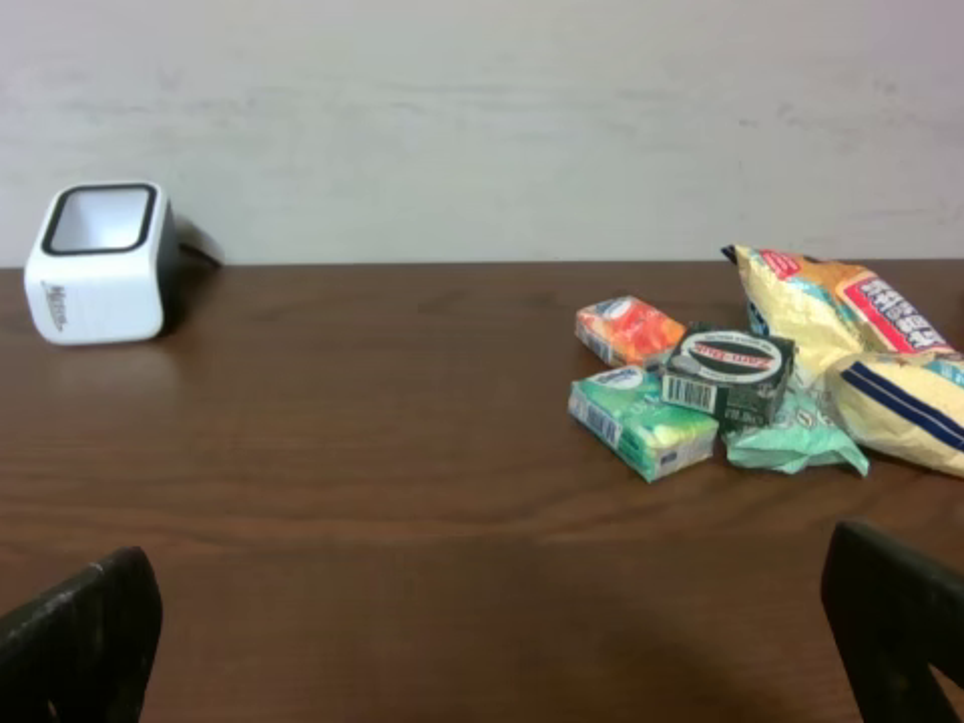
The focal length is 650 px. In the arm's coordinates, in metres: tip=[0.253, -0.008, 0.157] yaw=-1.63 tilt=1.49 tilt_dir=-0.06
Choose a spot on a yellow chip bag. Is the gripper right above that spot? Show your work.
Yellow chip bag: pixel (898, 382)
Spot straight below the gripper: below the image
Offset right in the image ≈ 0.222 m
Offset up in the image ≈ 0.227 m
Image right, in the arm's axes = (cos(yaw), sin(yaw)) = (cos(-1.63), sin(-1.63)) = (-0.059, -0.998)
Image up, in the arm's axes = (-sin(yaw), cos(yaw)) = (0.998, -0.059)
Move = offset right × image right + offset up × image up = 0.222 × (-0.059, -0.998) + 0.227 × (0.998, -0.059) = (0.213, -0.235) m
New position = tip + move = (0.253, -0.008) + (0.213, -0.235) = (0.466, -0.243) m
Distance to move = √(0.213² + (-0.235)²) = 0.317 m
Lined up (within 0.02 m)? 0.317 ≥ 0.02, so no
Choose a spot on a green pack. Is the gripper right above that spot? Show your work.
Green pack: pixel (657, 432)
Spot straight below the gripper: below the image
Offset right in the image ≈ 0.100 m
Offset up in the image ≈ 0.227 m
Image right, in the arm's axes = (cos(yaw), sin(yaw)) = (cos(-1.63), sin(-1.63)) = (-0.059, -0.998)
Image up, in the arm's axes = (-sin(yaw), cos(yaw)) = (0.998, -0.059)
Move = offset right × image right + offset up × image up = 0.100 × (-0.059, -0.998) + 0.227 × (0.998, -0.059) = (0.221, -0.113) m
New position = tip + move = (0.253, -0.008) + (0.221, -0.113) = (0.474, -0.121) m
Distance to move = √(0.221² + (-0.113)²) = 0.248 m
Lined up (within 0.02 m)? 0.248 ≥ 0.02, so no
